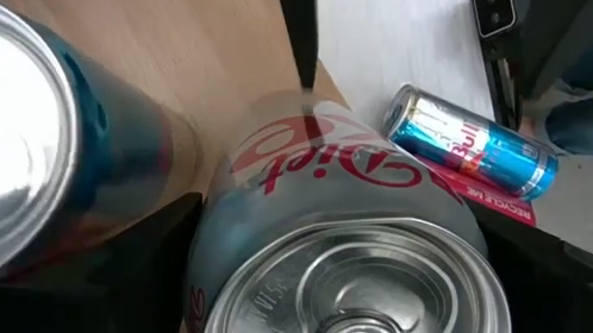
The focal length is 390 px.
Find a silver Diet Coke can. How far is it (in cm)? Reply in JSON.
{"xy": [347, 257], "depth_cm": 6.4}
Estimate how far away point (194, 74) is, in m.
0.200
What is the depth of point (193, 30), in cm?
20.1
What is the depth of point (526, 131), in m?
0.363
